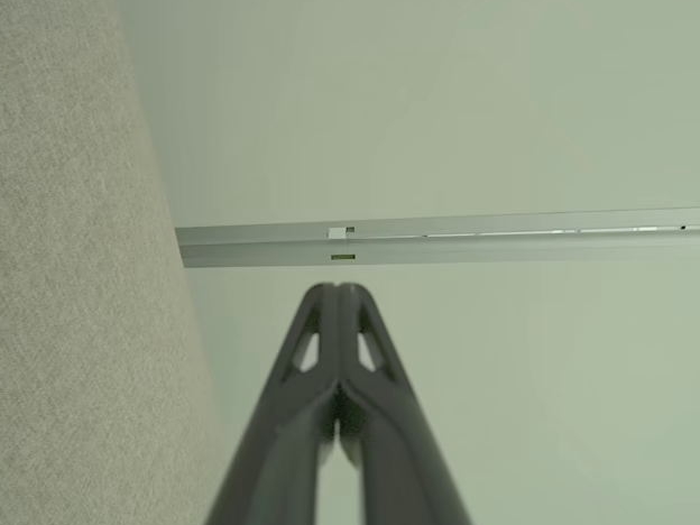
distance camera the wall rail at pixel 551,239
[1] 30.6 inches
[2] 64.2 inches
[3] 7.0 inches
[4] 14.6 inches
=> 1
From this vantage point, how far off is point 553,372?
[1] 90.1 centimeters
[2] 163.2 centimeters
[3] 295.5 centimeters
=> 1
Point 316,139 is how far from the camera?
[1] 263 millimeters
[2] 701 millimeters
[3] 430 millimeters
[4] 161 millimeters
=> 2
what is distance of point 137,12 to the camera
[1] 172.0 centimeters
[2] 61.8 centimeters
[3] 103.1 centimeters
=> 2
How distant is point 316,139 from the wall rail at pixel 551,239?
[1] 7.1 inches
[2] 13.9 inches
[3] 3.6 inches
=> 2
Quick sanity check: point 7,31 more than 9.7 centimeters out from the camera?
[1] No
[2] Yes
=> 2
